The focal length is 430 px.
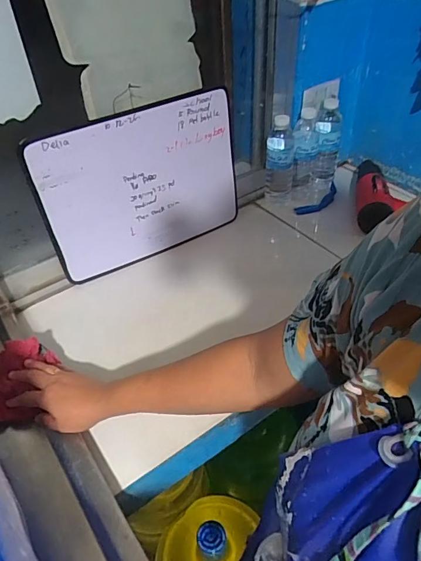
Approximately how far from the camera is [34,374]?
603mm

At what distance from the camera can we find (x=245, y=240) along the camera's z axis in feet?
3.10

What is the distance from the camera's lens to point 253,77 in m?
1.01

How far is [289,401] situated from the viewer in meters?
0.45

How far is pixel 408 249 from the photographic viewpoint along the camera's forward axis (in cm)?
26.6

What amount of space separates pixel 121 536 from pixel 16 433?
213 mm

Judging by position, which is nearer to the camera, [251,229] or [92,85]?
[92,85]

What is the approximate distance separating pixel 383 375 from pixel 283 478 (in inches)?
4.73

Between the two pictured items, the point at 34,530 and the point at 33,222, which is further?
the point at 33,222

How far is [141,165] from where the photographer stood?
30.94 inches

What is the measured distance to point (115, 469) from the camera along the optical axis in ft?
1.89

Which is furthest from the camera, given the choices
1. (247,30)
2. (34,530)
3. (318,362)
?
(247,30)

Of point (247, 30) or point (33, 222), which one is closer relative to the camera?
point (33, 222)

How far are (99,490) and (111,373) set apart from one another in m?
0.21

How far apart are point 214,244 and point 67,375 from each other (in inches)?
17.85

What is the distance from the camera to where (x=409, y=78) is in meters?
0.91

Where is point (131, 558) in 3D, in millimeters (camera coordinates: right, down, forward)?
(-87, 307, 472)

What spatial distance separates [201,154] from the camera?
845mm

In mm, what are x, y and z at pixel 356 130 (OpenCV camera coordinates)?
(355, -365, 1043)

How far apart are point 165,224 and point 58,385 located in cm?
40.9

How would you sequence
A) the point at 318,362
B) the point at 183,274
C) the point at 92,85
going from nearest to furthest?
the point at 318,362, the point at 92,85, the point at 183,274

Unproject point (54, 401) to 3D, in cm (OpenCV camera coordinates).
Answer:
(-20.5, 16.0, 56.6)

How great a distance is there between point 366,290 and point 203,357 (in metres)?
0.27
